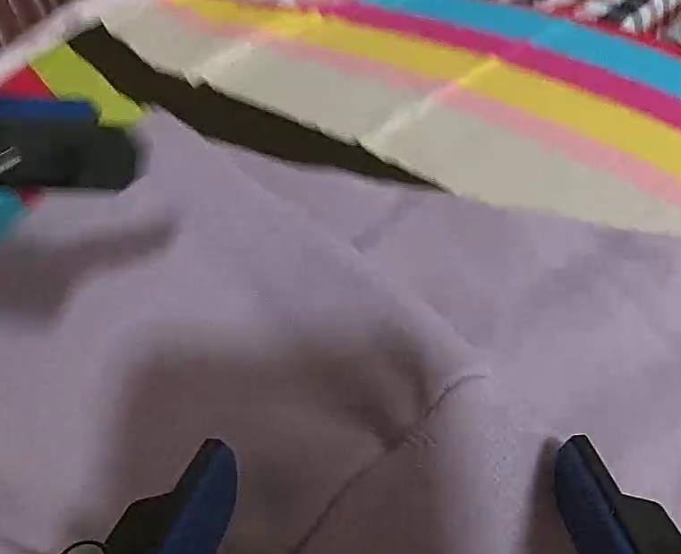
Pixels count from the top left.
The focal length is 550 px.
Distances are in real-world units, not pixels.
distance from point (96, 135) to point (373, 116) = 19.9 cm.
distance from point (445, 224) to point (460, 410) = 9.5 cm.
distance from point (644, 354) to point (660, 549) = 9.7 cm.
point (644, 354) z distance from camera = 15.2 cm.
farther from lens, point (445, 224) or point (165, 447) = Point (445, 224).
viewer distance to point (460, 410) = 12.0 cm.
point (660, 549) observed depth = 6.8 cm.
